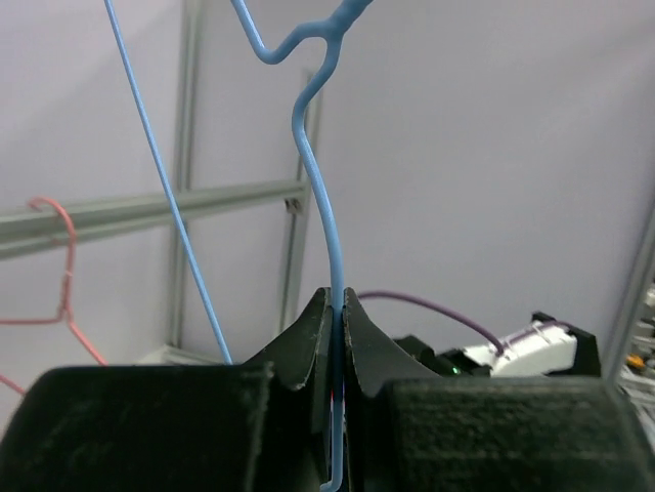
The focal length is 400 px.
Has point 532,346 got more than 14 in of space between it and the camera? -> Yes.
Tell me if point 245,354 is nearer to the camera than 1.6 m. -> Yes.
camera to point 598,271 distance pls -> 763 mm.
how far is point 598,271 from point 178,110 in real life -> 980 mm.
